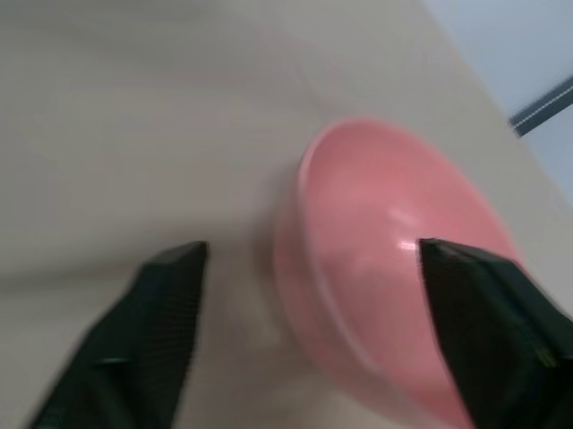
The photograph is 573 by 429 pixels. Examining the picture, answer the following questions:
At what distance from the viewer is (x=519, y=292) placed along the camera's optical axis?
6.7 cm

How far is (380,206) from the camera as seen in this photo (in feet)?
0.719

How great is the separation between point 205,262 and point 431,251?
2.47 inches

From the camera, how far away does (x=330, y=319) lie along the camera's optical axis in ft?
0.373

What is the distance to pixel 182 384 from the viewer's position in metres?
0.080

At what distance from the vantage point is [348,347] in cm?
11.2

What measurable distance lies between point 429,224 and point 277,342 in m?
0.131

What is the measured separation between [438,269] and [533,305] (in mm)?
26

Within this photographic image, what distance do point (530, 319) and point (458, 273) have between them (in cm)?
1.7

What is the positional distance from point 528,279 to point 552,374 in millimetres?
20

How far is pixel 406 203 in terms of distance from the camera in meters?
0.226

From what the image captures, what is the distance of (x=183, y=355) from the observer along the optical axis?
80 millimetres

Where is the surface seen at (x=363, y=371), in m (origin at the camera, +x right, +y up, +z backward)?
(0.026, -0.050, -0.112)

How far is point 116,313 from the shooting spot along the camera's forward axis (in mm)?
65

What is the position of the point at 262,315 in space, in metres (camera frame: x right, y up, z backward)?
(-0.008, -0.045, -0.156)

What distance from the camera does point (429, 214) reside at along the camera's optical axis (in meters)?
0.226

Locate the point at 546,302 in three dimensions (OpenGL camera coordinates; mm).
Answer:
(49, -17, -65)

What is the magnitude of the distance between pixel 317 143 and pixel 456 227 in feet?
0.402
